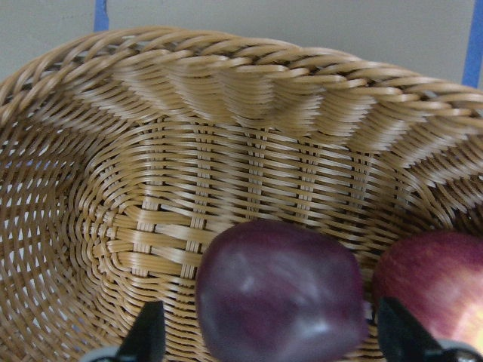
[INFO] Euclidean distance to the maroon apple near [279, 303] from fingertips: 9 mm
